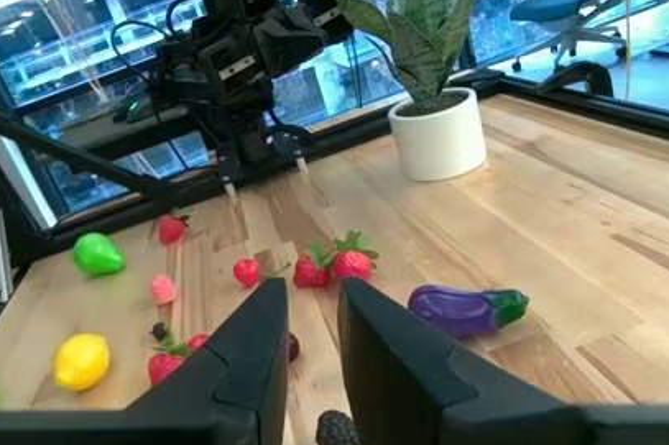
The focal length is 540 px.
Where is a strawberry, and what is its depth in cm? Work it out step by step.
Location: (311, 266)
Edges: (310, 286), (316, 242)
Span in pixels = sqrt((316 - 310)**2 + (286 - 242)**2) = 44 px
Physical span ~ 4.1 cm
Depth = focal length * physical span / span in pixels = 540 * 4.1 / 44 = 50.3 cm
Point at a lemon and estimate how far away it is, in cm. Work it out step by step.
Location: (84, 357)
Edges: (53, 362), (109, 362)
Span in pixels = 109 - 53 = 56 px
Physical span ~ 4.4 cm
Depth = focal length * physical span / span in pixels = 540 * 4.4 / 56 = 42.4 cm
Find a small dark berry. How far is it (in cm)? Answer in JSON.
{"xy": [336, 429], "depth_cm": 29.9}
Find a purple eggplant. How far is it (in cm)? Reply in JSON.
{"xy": [467, 314], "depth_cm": 33.5}
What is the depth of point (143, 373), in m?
0.434
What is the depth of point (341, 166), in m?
0.723
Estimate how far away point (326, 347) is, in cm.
39.2
